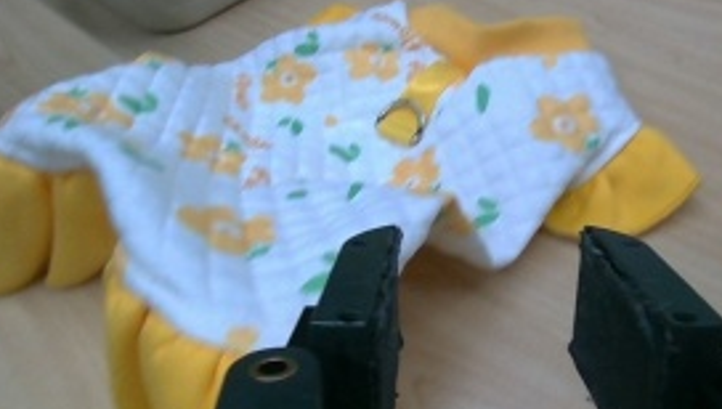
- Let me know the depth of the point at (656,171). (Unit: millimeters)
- 209 millimetres
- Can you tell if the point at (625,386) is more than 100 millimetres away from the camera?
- No
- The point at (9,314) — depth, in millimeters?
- 254 millimetres
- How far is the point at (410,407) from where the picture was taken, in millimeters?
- 185 millimetres
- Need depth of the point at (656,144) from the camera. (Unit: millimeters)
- 213 millimetres
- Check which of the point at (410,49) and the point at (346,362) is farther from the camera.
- The point at (410,49)
